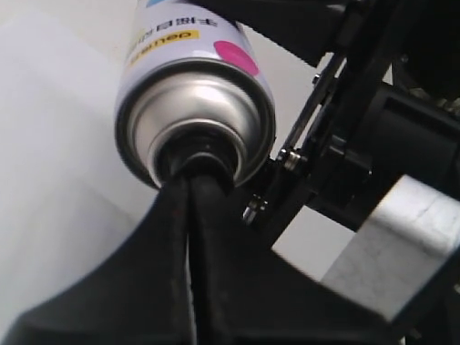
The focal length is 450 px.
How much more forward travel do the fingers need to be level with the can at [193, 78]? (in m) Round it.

about 0.04 m

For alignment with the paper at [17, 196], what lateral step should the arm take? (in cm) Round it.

left: 10 cm

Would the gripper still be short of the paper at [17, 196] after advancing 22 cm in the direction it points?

no

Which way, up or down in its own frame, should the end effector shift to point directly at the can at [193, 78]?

up

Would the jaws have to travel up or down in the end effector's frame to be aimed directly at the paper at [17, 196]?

down

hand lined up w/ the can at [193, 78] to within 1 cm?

no

